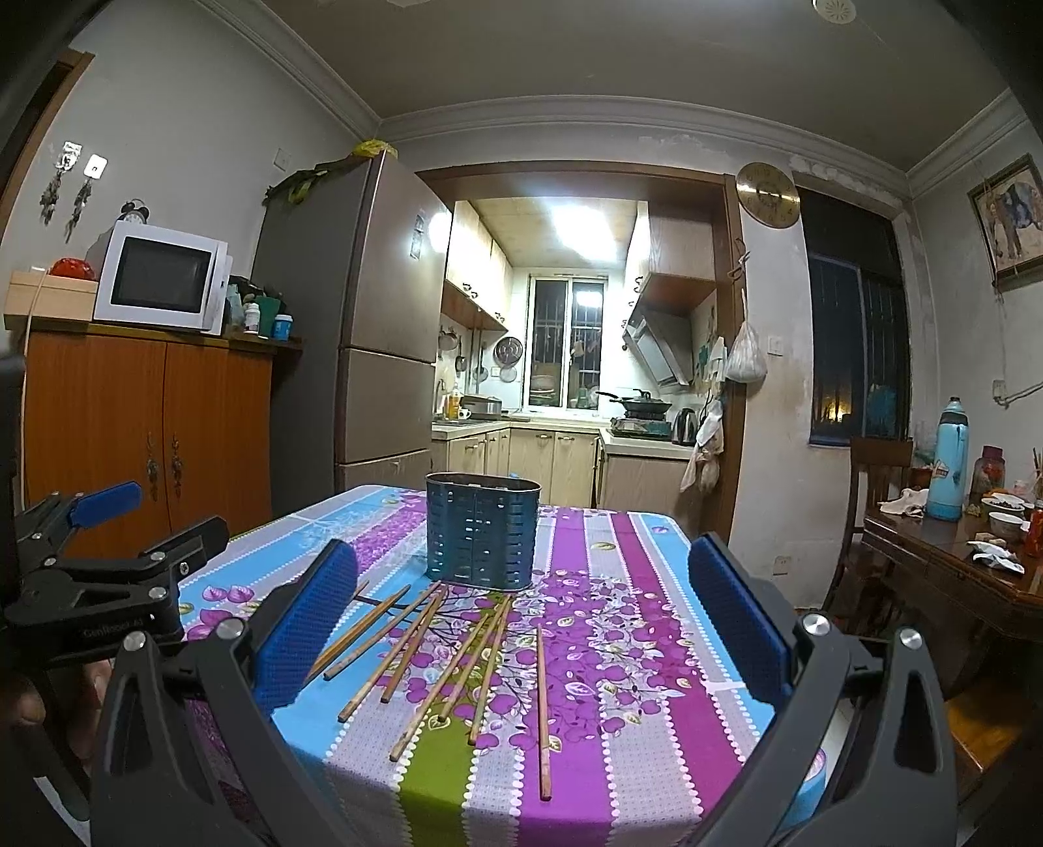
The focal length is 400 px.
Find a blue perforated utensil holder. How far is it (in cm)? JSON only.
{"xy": [480, 518], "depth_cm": 49.4}
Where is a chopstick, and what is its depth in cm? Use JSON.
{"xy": [375, 639], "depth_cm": 35.2}
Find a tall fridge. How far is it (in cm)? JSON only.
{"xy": [352, 257], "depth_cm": 108.1}
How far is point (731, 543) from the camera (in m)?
1.550
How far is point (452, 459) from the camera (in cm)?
212.3
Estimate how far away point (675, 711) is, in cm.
26.6
